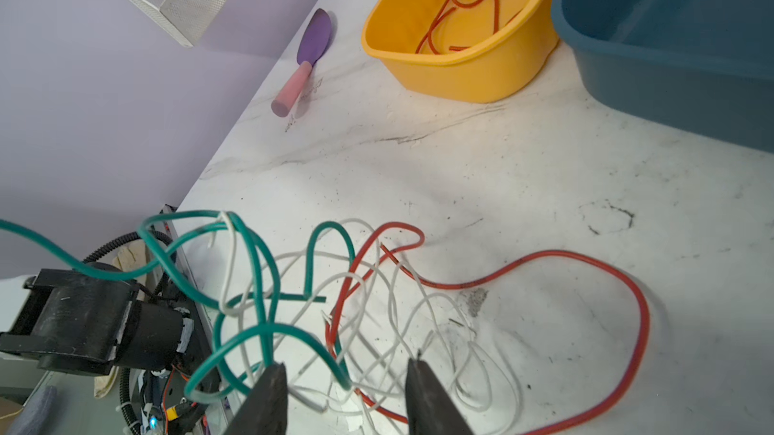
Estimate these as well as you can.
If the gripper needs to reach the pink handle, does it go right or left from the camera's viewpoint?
left

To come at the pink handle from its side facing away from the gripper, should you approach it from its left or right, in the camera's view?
left

